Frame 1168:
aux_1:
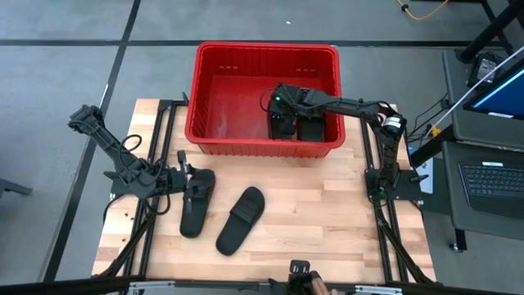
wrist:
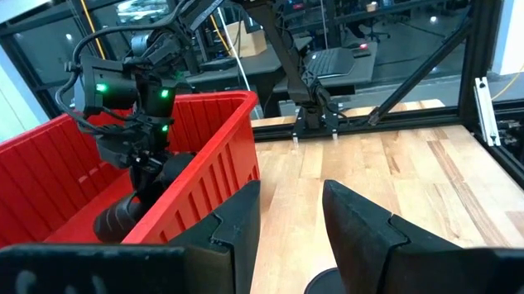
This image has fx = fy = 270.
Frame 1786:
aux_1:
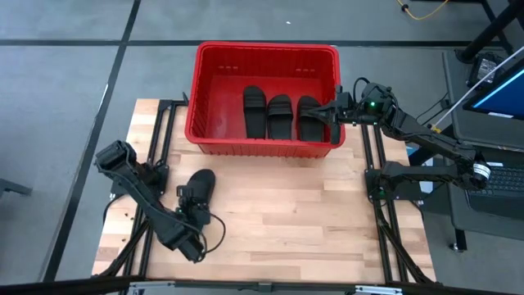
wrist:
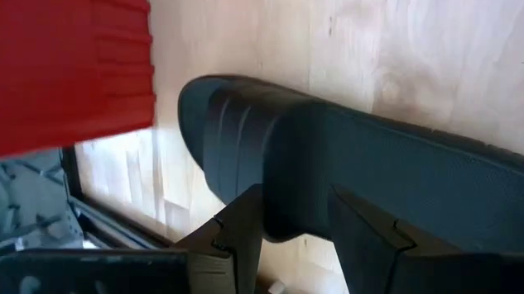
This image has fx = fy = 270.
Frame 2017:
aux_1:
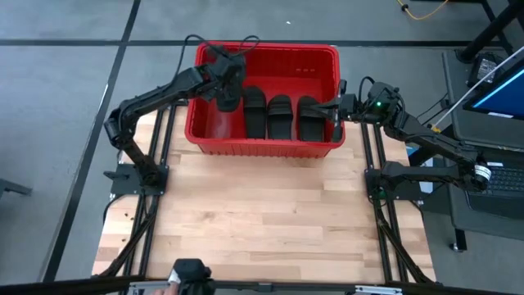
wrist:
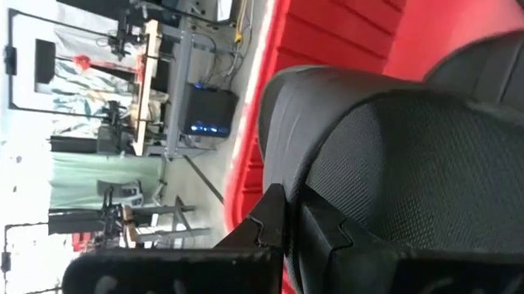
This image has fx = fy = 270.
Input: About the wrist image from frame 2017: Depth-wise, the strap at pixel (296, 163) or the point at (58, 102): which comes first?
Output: the strap at pixel (296, 163)
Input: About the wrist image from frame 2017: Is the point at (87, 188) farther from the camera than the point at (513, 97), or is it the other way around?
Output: the point at (87, 188)
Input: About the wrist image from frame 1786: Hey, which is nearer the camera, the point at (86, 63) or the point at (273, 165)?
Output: the point at (273, 165)
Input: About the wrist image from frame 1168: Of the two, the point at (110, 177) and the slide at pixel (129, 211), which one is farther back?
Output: the point at (110, 177)
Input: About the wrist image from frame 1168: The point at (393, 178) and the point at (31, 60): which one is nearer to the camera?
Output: the point at (393, 178)
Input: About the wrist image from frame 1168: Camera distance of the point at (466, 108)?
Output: 67 centimetres
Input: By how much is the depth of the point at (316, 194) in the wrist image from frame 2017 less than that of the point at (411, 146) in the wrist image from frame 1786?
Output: 4 centimetres
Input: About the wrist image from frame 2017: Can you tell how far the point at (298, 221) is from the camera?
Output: 9 centimetres
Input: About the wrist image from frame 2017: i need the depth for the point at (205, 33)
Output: 309 centimetres
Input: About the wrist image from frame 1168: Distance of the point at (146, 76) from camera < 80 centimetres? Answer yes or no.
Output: yes
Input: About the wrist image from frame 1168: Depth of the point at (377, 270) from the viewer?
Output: 6 centimetres
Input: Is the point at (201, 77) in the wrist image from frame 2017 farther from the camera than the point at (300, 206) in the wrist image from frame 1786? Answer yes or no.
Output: yes
